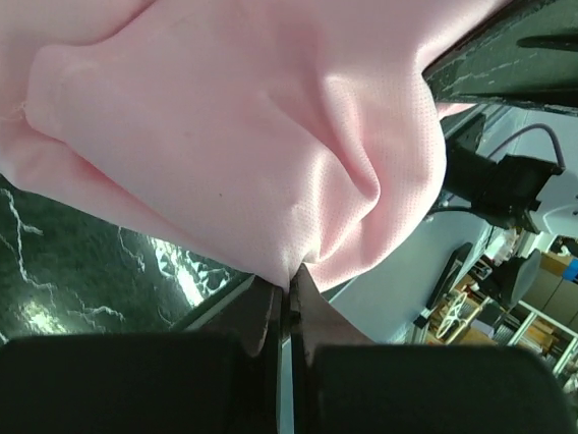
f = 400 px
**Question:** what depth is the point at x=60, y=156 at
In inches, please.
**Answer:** About 6.3 in.

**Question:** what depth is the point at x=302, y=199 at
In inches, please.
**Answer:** About 5.0 in.

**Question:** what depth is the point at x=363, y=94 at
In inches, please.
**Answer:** About 5.8 in.

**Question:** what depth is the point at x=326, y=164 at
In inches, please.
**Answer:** About 5.4 in.

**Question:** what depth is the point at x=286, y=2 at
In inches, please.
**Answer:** About 6.0 in.

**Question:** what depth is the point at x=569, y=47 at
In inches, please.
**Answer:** About 4.9 in.

